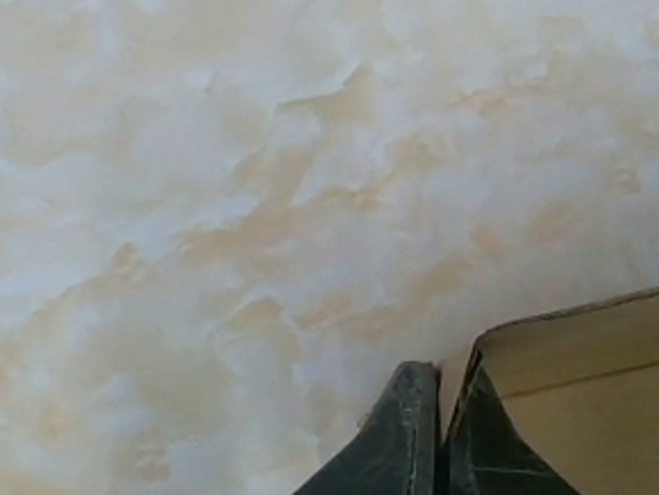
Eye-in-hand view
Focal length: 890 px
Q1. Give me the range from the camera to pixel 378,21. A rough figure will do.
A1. ~0.25 m

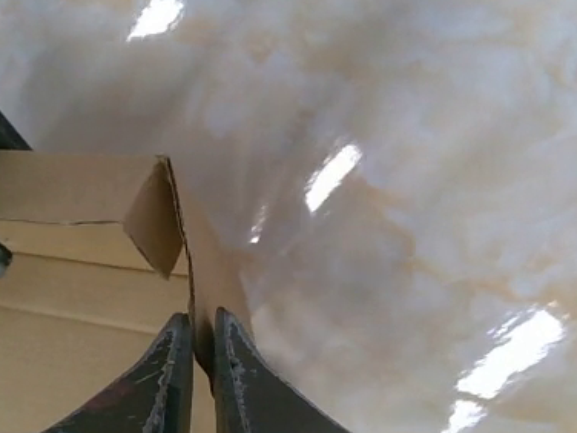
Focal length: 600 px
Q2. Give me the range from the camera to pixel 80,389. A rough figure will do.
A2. ~0.22 m

